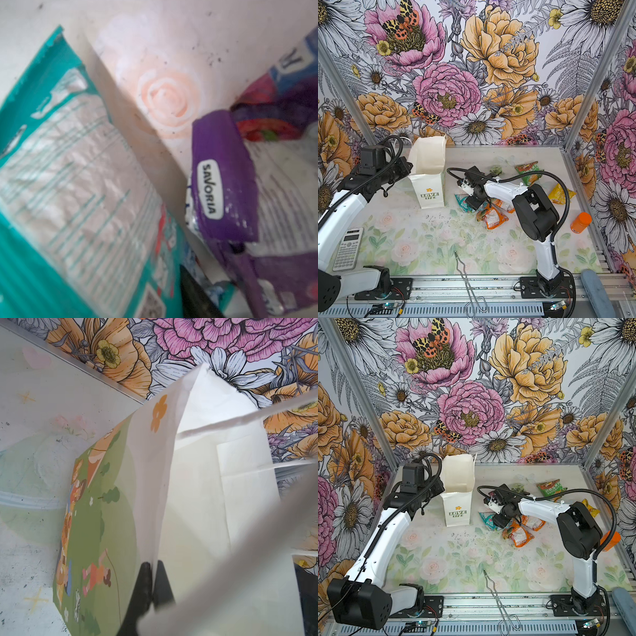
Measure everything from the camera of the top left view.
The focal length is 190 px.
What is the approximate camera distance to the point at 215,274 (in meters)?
0.123

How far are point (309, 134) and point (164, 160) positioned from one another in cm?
6.1

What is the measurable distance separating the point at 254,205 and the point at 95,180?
6.0cm

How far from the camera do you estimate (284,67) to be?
94 mm

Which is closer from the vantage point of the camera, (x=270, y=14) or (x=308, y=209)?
(x=308, y=209)

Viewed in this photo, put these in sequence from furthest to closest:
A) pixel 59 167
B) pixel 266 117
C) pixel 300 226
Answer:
1. pixel 266 117
2. pixel 300 226
3. pixel 59 167

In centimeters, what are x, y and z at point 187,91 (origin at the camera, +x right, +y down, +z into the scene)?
(1.4, -3.4, 11.1)

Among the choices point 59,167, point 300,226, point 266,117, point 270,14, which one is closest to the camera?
point 59,167

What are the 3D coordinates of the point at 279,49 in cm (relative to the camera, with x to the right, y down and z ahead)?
(6.3, -5.6, 12.3)

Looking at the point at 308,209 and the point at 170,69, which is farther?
the point at 170,69

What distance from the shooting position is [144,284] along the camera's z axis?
0.199 ft

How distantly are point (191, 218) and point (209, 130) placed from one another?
0.037 metres

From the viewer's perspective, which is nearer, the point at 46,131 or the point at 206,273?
the point at 46,131

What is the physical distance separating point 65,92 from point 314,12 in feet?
0.455

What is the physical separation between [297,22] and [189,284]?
0.139 m

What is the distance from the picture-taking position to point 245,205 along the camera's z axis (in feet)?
0.258

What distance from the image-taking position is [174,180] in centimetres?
11.2

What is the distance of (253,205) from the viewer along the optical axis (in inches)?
3.11

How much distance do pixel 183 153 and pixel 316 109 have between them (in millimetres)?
54

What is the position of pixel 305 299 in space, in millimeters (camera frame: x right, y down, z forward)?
(60, 56, 91)

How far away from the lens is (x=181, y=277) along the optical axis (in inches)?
3.23

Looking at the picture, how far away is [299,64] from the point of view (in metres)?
0.090

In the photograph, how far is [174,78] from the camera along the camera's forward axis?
0.356 feet
